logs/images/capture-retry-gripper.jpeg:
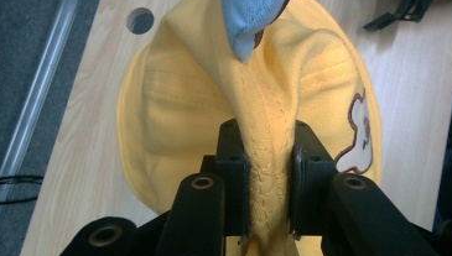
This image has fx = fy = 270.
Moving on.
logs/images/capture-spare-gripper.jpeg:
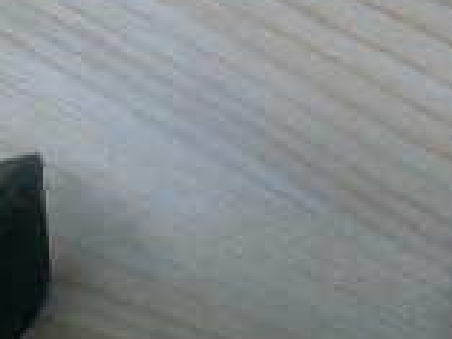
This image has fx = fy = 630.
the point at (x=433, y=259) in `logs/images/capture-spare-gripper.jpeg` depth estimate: 10.3 centimetres
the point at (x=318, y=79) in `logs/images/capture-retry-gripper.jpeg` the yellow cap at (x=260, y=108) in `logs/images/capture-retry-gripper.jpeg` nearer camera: the yellow cap at (x=260, y=108) in `logs/images/capture-retry-gripper.jpeg`
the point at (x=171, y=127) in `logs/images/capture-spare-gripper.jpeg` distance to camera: 11.5 centimetres
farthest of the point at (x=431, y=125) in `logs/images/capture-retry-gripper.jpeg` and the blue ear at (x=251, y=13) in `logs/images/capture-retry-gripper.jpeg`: the point at (x=431, y=125) in `logs/images/capture-retry-gripper.jpeg`
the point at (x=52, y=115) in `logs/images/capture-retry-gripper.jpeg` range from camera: 117.3 centimetres
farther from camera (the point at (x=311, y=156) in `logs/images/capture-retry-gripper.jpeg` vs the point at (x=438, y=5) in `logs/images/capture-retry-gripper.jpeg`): the point at (x=438, y=5) in `logs/images/capture-retry-gripper.jpeg`
